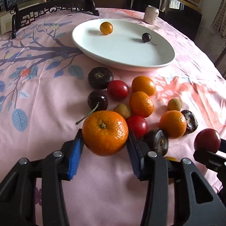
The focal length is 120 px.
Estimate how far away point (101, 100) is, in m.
0.154
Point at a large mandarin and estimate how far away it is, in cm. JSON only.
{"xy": [105, 132], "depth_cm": 10.0}
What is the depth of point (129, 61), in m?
0.232
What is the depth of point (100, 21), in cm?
30.7
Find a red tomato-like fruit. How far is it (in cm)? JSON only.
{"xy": [137, 125], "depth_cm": 13.4}
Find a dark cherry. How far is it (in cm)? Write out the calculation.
Pixel: (97, 99)
Edge pixels: (87, 101), (107, 99)
Size in pixels = sqrt((107 - 87)**2 + (101 - 99)**2) = 20 px
True size ~ 2.6 cm
Depth = focal length * true size / size in pixels = 120 * 2.6 / 20 = 15.6 cm
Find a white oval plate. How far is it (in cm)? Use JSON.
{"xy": [124, 55], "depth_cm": 24.5}
